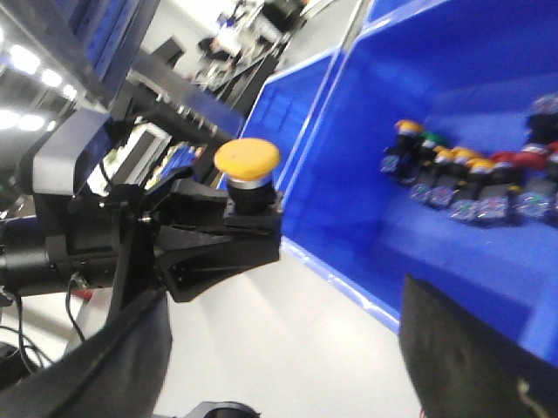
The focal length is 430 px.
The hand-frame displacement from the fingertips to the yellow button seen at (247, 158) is 21 mm to the left, 6 mm up and 142 mm forward.
